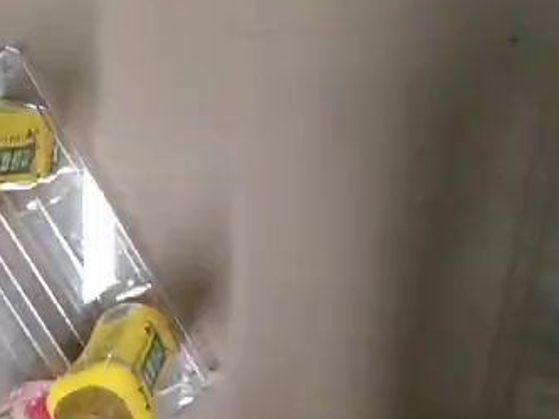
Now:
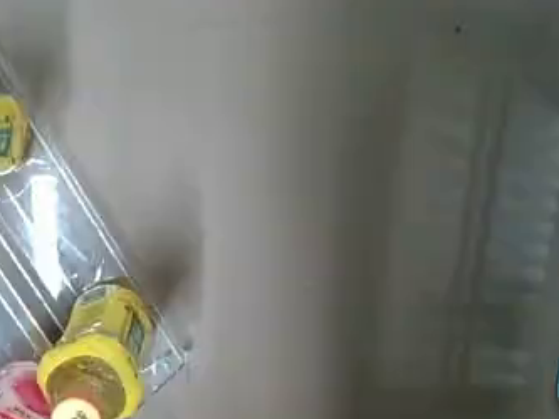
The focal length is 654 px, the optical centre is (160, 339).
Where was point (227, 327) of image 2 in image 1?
[255, 349]
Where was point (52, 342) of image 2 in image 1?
[71, 362]
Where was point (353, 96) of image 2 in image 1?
[396, 111]
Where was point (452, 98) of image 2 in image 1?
[505, 115]
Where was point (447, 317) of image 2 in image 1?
[491, 348]
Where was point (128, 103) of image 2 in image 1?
[157, 116]
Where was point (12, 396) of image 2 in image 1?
out of view
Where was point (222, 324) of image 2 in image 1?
[249, 345]
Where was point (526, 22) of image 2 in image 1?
out of view
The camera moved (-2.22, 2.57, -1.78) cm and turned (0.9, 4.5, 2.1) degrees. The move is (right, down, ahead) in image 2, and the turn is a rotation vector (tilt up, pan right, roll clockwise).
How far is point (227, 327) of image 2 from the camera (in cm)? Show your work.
Match in image 1: (255, 349)
Lens distortion: small
With the camera's turn undone = (255, 349) rotated by (-0.9, -4.5, -2.1) degrees = (204, 357)
Parallax in y = 357 − 327 = 30 px
Pixels from centre = 357 − 339 = 18 px
Depth = (focal length × move down − pixels from centre × move ahead) / parallax = (654 × 2.57 − 18 × (-1.78)) / 30 = (1680.78 − (-32.04)) / 30 = 1712.82 / 30 = 57.1 cm
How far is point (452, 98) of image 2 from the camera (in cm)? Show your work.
Match in image 1: (505, 115)
Lens distortion: small
With the camera's turn undone = (505, 115) rotated by (-0.9, -4.5, -2.1) degrees = (432, 123)
Parallax in y = 123 − 98 = 25 px
Pixels from centre = 123 − 339 = -216 px
Depth = (focal length × move down − pixels from centre × move ahead) / parallax = (654 × 2.57 − (-216) × (-1.78)) / 25 = (1680.78 − 384.48) / 25 = 1296.3 / 25 = 51.9 cm
